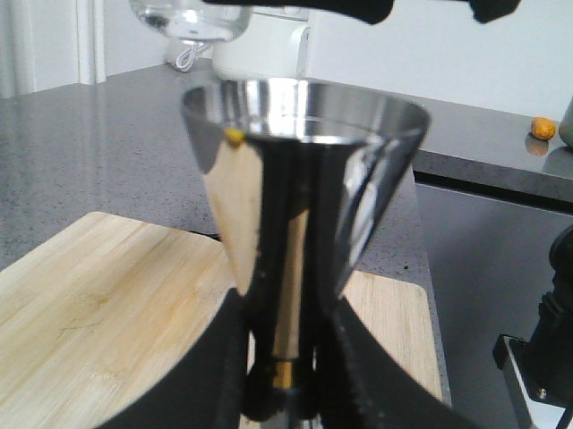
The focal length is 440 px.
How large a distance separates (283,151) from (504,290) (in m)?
0.878

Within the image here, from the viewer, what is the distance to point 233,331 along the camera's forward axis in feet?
0.284

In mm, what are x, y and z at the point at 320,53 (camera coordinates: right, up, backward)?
(96, 418, -1289)

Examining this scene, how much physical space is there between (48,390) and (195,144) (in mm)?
191

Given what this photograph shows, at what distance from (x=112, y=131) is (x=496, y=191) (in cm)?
64.0

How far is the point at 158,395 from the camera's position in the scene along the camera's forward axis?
0.065 m

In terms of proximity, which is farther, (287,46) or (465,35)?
(465,35)

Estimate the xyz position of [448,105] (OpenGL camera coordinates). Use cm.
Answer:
(45.2, 25.4, -124.7)

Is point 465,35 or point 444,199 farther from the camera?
point 465,35

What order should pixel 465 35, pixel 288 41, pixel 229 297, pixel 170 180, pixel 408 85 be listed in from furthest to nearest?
1. pixel 408 85
2. pixel 465 35
3. pixel 288 41
4. pixel 170 180
5. pixel 229 297

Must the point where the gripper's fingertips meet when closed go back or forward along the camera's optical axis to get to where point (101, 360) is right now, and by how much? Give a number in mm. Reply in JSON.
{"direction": "forward", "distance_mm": 115}

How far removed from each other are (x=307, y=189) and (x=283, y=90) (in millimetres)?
55

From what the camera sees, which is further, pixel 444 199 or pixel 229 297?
pixel 444 199

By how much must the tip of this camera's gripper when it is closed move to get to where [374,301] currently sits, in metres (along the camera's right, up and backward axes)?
(0.062, -0.042, -0.196)

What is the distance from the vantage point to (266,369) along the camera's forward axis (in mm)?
78

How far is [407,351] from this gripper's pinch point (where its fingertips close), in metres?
0.182

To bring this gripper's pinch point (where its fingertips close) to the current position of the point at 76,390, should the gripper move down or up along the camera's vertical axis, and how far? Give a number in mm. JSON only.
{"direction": "down", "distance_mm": 60}

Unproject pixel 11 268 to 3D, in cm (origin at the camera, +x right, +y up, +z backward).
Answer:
(-17.8, -4.7, -28.8)

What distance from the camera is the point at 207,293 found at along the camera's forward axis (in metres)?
0.293

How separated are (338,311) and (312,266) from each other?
2.0 cm

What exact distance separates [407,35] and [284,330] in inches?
50.38

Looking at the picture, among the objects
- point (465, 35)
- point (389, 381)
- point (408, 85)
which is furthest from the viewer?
point (408, 85)

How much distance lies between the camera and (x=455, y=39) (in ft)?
3.970

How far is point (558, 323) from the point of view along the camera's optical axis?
0.397 m

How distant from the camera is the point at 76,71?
2.759ft

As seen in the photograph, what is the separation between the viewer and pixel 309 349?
0.087m

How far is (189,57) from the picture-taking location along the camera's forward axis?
1115mm
